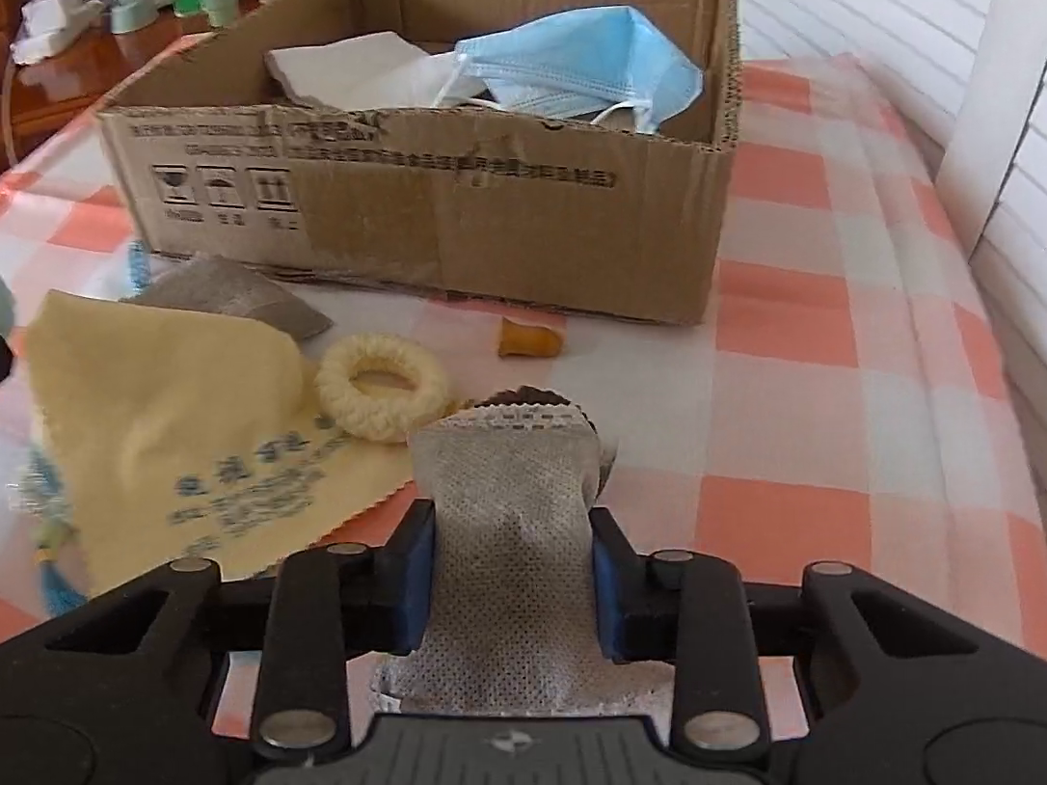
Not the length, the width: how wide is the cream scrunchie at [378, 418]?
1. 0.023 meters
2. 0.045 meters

2

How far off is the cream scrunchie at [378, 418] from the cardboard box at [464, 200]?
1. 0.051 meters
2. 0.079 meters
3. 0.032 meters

2

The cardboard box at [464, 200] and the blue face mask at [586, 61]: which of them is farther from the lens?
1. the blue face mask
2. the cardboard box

1

